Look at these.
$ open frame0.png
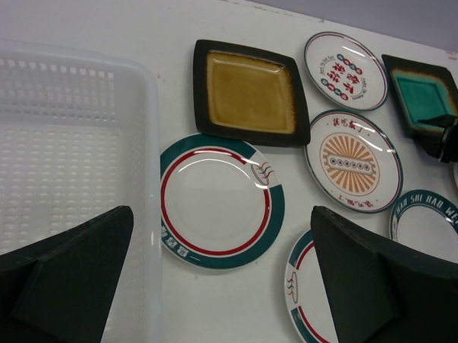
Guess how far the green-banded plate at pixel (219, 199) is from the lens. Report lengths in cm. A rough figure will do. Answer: 42 centimetres
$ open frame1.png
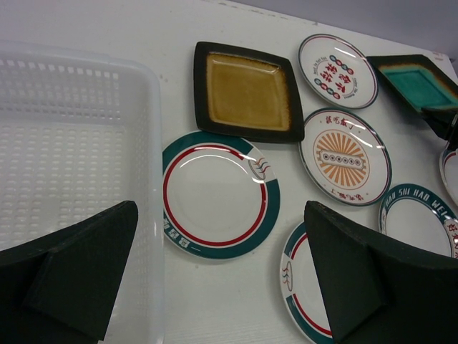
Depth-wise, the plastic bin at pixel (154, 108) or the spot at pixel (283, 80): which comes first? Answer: the plastic bin at pixel (154, 108)
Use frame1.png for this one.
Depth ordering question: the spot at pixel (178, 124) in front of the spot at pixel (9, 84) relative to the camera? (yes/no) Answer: no
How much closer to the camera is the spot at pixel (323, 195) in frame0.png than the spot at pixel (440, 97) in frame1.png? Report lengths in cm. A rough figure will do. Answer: 18 centimetres
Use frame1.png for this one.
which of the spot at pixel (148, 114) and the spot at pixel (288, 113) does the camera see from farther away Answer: the spot at pixel (288, 113)
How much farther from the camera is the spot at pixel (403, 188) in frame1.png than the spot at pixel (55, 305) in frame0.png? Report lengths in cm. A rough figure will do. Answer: 44 centimetres
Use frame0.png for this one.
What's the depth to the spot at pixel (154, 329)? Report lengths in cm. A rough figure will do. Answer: 26 centimetres
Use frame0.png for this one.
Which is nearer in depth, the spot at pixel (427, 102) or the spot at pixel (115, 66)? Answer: the spot at pixel (115, 66)
